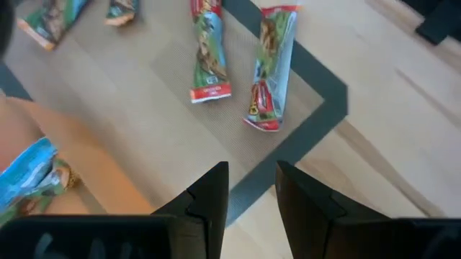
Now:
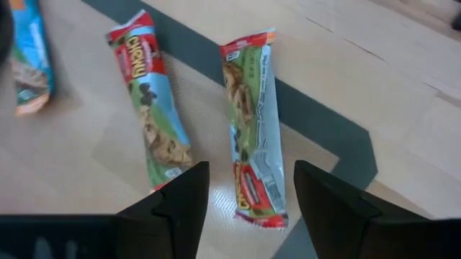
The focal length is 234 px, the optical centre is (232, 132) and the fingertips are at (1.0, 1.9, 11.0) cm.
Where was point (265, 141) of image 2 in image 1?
[279, 71]
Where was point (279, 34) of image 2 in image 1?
[305, 11]
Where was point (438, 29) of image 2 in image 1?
[406, 31]
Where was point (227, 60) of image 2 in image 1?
[266, 17]
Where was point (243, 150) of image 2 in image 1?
[263, 71]
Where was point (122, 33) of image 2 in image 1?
out of view
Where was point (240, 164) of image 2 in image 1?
[258, 82]
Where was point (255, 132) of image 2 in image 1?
[274, 63]
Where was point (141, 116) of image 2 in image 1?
[200, 38]
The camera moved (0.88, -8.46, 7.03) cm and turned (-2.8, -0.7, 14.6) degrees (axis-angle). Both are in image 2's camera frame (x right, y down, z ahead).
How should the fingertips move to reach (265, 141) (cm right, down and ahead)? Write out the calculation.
In image 1: (279, 71)
Lens distortion: small
Corrected for the turn = (279, 71) rotated by (2.8, 0.7, -14.6) degrees = (264, 48)
Parallax in y = 48 − 141 = -93 px
Pixels from centre = 48 − 132 = -84 px
Depth = (focal length × move down − pixels from centre × move ahead) ÷ parallax = (234 × (-8.46) − (-84) × 7.03) ÷ (-93) = (-1979.64 − (-590.52)) ÷ (-93) = -1389.12 ÷ (-93) = 14.9 cm
Right of the camera = (x − centre x) × depth ÷ focal length = (265 − 232) × 14.9 ÷ 234 = 2.1 cm
Down from the camera = (y − centre y) × depth ÷ focal length = (141 − 132) × 14.9 ÷ 234 = 0.6 cm
Offset = (right, down, depth) − fingertips = (2.1, 0.6, 14.9) − (1.0, 1.9, 11.0) = (1.1, -1.3, 3.9) cm
Between the fingers? no
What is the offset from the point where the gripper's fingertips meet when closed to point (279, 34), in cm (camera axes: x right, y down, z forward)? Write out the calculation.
In image 1: (305, 11)
Lens distortion: small
Corrected for the turn = (305, 11) rotated by (2.8, 0.7, -14.6) degrees = (275, -20)
Parallax in y = -20 − 34 = -54 px
Pixels from centre = -20 − 132 = -152 px
Depth = (focal length × move down − pixels from centre × move ahead) ÷ parallax = (234 × (-8.46) − (-152) × 7.03) ÷ (-54) = (-1979.64 − (-1068.56)) ÷ (-54) = -911.08 ÷ (-54) = 16.9 cm
Right of the camera = (x − centre x) × depth ÷ focal length = (279 − 232) × 16.9 ÷ 234 = 3.4 cm
Down from the camera = (y − centre y) × depth ÷ focal length = (34 − 132) × 16.9 ÷ 234 = -7.1 cm
Offset = (right, down, depth) − fingertips = (3.4, -7.1, 16.9) − (1.0, 1.9, 11.0) = (2.4, -9.0, 5.9) cm
Between the fingers? no
